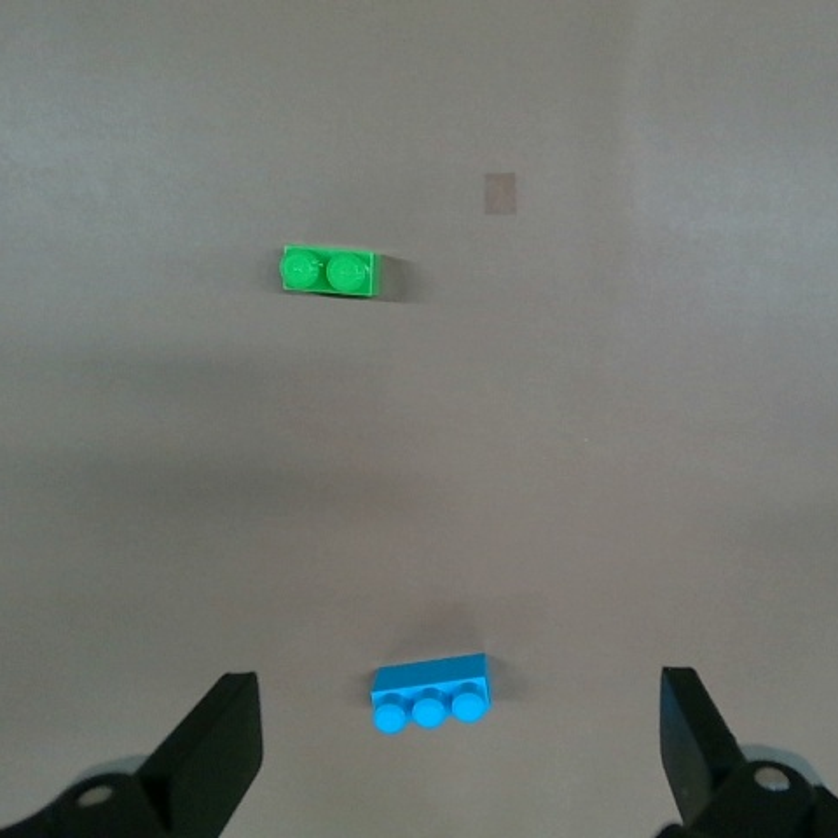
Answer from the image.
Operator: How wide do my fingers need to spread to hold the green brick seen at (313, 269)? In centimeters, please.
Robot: 3.1
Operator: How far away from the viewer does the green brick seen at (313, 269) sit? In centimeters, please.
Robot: 46.4
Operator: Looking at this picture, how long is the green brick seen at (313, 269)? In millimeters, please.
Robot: 68
